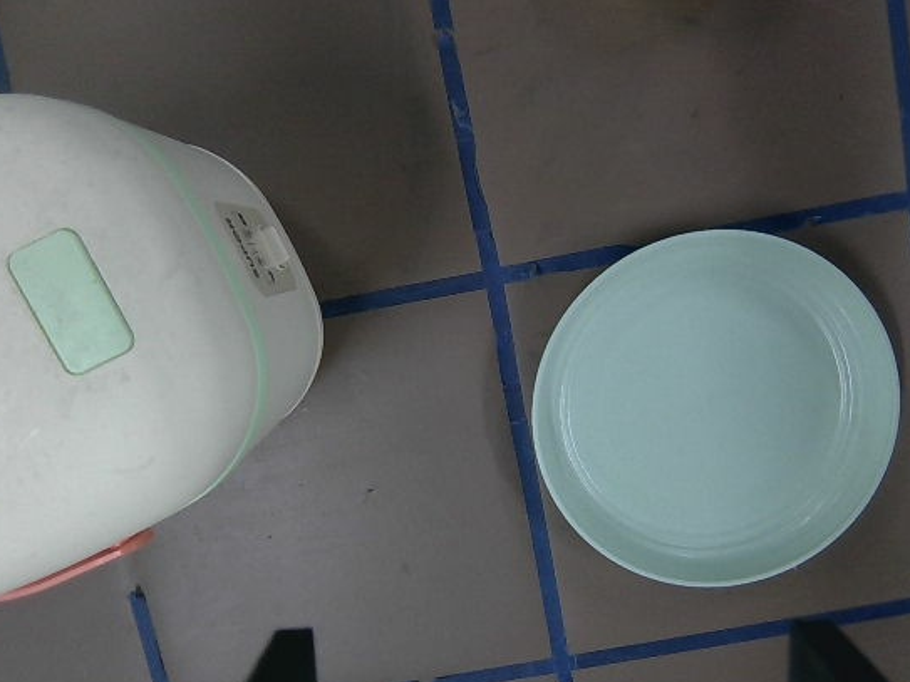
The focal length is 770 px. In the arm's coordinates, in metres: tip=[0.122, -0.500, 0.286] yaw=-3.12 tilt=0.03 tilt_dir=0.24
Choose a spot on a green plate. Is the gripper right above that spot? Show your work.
Green plate: at (718, 384)
Going straight down, the gripper lands at: (524, 409)
Error right in the image: about 0.110 m
Error up in the image: about 0.015 m
Image right, in the arm's axes = (cos(yaw), sin(yaw)) = (cos(-3.12), sin(-3.12)) = (-1.000, -0.022)
Image up, in the arm's axes = (-sin(yaw), cos(yaw)) = (0.022, -1.000)
Move = error right * image right + error up * image up = 0.110 * (-1.000, -0.022) + 0.015 * (0.022, -1.000) = (-0.110, -0.017) m
Goal = tip + move = (0.122, -0.500) + (-0.110, -0.017) = (0.012, -0.517) m
Length of the move = sqrt((-0.110)^2 + (-0.017)^2) = 0.111 m
Lined up (within 0.02 m)? 0.111 >= 0.02, so no
